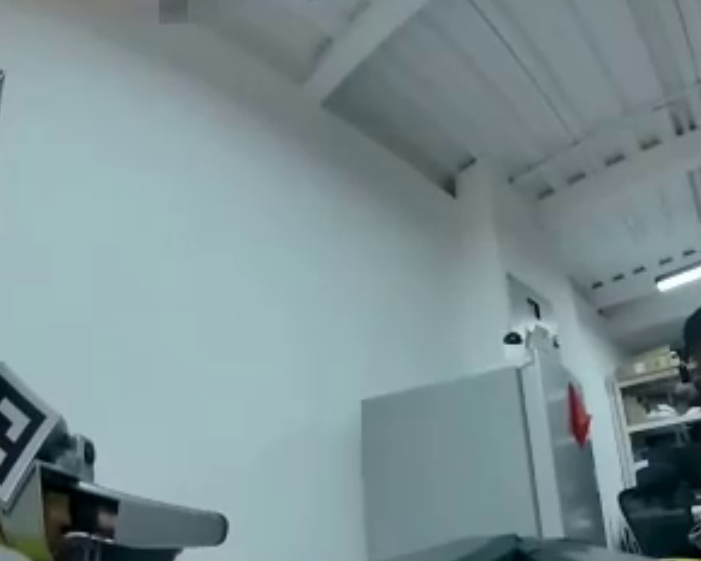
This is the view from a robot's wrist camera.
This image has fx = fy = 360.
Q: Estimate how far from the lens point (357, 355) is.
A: 125.3 cm from the camera.
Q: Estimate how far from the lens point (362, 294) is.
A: 137.8 cm from the camera.
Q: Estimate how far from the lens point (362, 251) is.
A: 146.3 cm from the camera.
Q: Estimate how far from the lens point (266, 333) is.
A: 111.2 cm from the camera.
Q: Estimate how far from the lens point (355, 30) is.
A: 135.5 cm from the camera.
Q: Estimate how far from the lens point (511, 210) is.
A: 195.9 cm from the camera.
